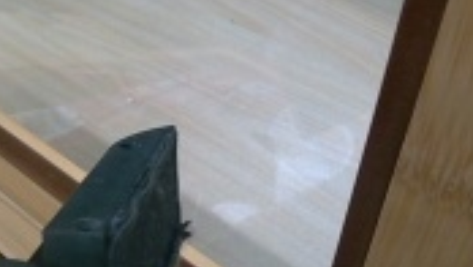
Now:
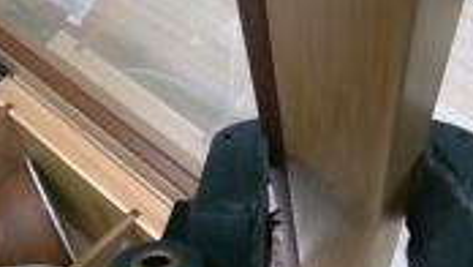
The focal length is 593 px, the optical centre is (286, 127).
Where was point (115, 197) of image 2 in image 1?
out of view
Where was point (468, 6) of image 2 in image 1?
out of view
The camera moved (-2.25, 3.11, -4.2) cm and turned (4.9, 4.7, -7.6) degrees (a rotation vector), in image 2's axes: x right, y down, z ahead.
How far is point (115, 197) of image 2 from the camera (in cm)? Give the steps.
In image 1: out of view, so can't triangulate
Estimated depth ~ 19.6 cm
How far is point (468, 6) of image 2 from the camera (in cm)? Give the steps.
In image 1: out of view, so can't triangulate
Estimated depth ~ 38.9 cm
